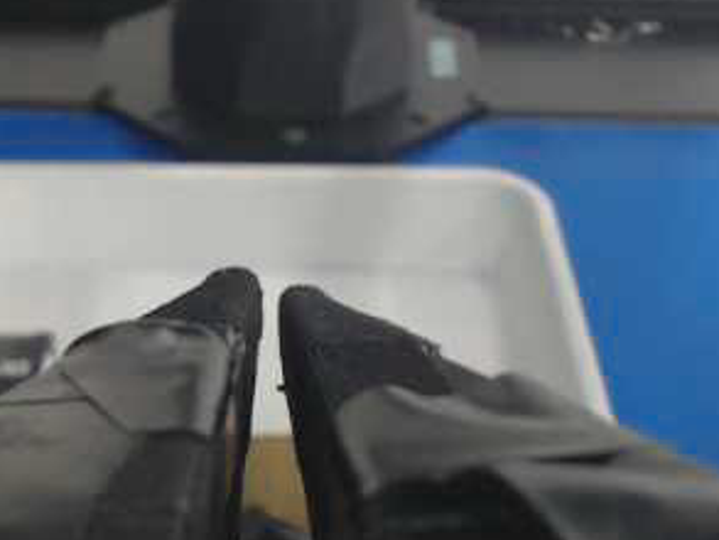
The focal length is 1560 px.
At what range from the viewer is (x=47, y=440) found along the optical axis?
8.2 cm

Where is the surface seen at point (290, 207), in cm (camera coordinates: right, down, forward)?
(-2.9, -2.7, 66.8)

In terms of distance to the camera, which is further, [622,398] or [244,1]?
[244,1]

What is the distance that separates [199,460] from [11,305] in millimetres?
579

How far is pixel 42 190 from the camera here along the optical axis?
0.66 m

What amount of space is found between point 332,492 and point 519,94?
29.98 inches

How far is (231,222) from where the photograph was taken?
66.9cm

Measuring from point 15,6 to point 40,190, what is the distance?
0.28 metres

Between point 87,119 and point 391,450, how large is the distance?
724 mm

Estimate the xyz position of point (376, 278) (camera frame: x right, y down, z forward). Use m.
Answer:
(0.007, 0.004, 0.672)

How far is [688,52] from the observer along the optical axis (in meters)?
0.90

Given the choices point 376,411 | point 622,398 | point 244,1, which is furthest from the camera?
point 244,1

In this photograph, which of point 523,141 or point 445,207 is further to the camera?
point 523,141

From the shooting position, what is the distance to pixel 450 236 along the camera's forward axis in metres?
0.67

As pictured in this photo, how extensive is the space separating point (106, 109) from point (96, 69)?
1.95 inches

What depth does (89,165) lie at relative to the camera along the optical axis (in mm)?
701

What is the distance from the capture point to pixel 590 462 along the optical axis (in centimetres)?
7.6

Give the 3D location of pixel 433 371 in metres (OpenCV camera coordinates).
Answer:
(0.005, 0.006, 0.099)

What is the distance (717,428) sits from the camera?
596 mm

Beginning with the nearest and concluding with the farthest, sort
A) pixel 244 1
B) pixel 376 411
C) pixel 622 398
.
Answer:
pixel 376 411
pixel 622 398
pixel 244 1

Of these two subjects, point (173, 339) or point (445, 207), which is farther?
point (445, 207)

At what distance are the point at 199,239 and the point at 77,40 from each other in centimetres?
25.8

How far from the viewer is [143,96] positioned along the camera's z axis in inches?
30.72
